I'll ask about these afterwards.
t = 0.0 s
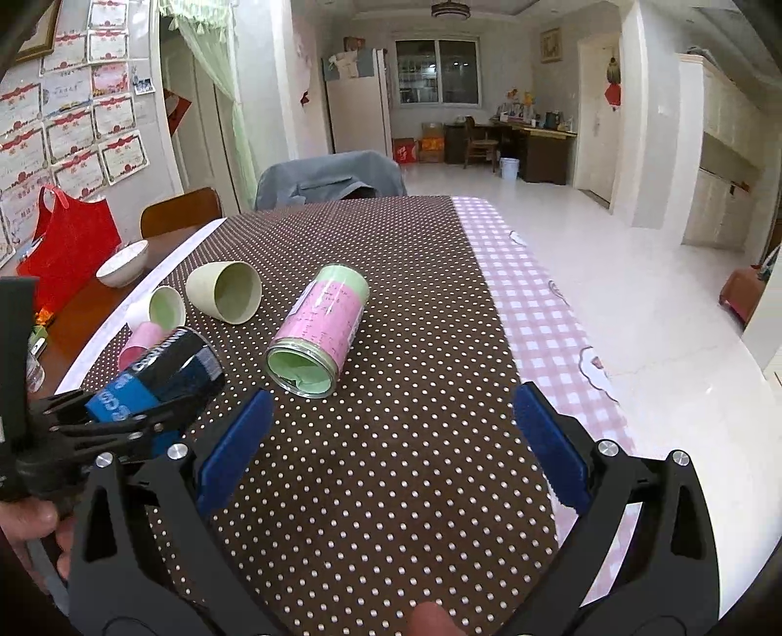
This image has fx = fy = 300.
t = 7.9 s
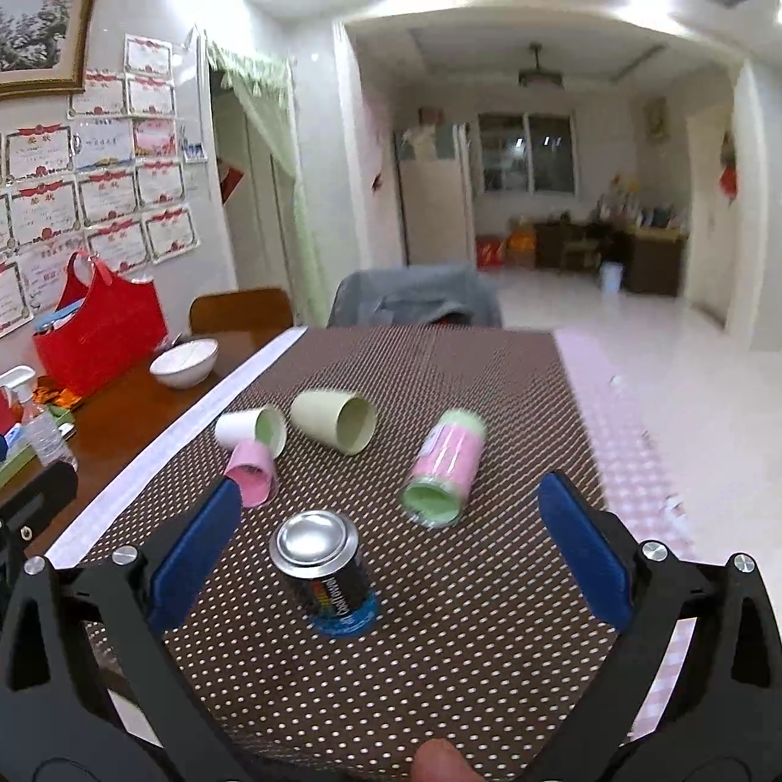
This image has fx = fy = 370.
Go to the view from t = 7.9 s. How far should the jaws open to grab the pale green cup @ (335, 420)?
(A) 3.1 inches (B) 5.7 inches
A
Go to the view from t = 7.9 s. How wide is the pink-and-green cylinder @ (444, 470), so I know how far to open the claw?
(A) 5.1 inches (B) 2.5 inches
B
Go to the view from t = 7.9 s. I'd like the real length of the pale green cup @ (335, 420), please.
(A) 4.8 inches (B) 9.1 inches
A
